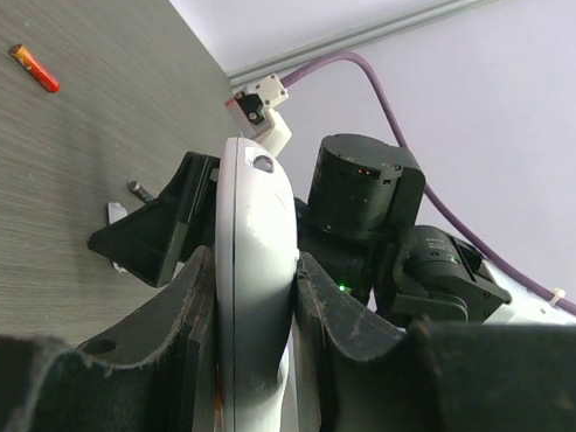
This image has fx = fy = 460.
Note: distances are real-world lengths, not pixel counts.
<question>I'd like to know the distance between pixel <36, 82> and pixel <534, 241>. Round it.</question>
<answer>78 cm.</answer>
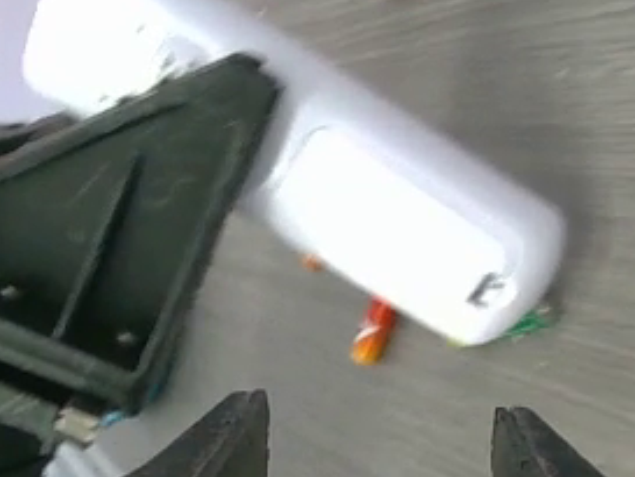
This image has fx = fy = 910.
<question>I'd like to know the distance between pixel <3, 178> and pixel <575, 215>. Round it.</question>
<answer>15 cm.</answer>
